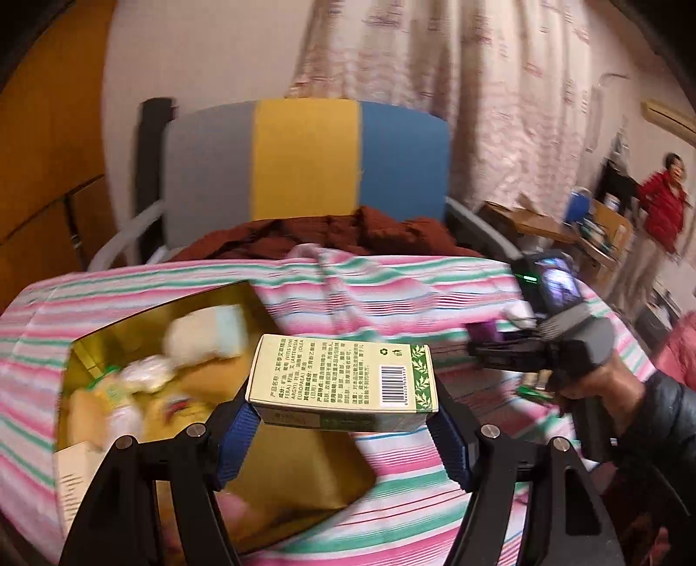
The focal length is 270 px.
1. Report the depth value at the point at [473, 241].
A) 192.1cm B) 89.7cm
B
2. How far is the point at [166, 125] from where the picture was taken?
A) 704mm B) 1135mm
A
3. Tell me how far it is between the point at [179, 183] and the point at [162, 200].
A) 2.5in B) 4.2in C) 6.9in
B
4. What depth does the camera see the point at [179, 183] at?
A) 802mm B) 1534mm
A
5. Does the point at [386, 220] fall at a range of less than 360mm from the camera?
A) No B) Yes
A
